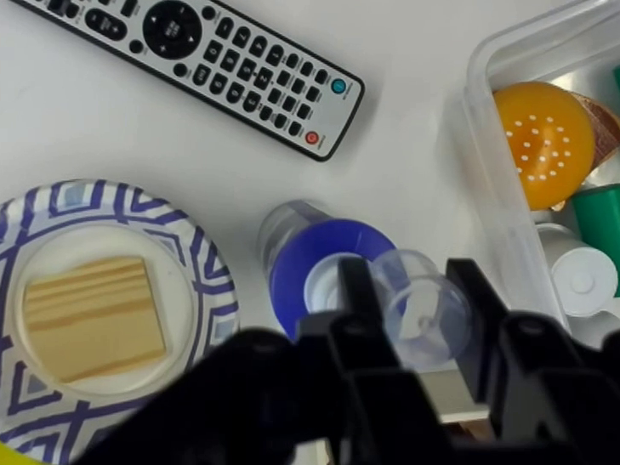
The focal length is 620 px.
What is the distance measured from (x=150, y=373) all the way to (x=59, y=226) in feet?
0.32

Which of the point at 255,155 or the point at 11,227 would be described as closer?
the point at 11,227

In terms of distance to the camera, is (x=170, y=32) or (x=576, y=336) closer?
(x=170, y=32)

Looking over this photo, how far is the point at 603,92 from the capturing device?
1.254 feet

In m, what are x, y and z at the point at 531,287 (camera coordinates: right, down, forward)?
(0.101, 0.025, 0.290)

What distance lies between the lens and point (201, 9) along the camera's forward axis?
32.6 centimetres

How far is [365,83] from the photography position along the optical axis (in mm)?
342

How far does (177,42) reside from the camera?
0.33m

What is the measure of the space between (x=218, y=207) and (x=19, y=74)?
13.0 cm

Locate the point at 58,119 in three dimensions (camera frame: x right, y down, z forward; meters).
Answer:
(-0.139, -0.063, 0.341)

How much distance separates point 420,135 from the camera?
1.219ft

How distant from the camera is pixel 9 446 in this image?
31.0 cm

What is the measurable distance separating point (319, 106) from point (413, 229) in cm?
9.5

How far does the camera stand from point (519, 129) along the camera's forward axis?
0.34 metres

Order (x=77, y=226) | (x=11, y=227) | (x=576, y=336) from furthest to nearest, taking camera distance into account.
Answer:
(x=576, y=336), (x=77, y=226), (x=11, y=227)

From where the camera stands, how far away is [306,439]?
124mm

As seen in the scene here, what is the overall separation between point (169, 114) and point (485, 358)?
0.26 meters

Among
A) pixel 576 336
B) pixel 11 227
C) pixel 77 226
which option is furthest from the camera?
pixel 576 336

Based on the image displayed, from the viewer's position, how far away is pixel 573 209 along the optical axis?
0.38 metres

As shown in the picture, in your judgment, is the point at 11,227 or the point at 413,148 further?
the point at 413,148

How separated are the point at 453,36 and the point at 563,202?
0.383 ft

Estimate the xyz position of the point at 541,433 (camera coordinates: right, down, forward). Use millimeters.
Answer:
(37, 32, 101)

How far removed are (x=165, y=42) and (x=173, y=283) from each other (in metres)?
0.13
